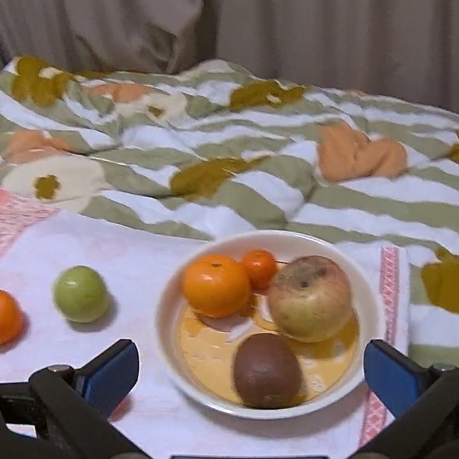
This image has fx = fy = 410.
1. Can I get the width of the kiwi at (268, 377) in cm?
roughly 5.1 centimetres
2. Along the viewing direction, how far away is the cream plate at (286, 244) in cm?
I'd say 41.5 centimetres.
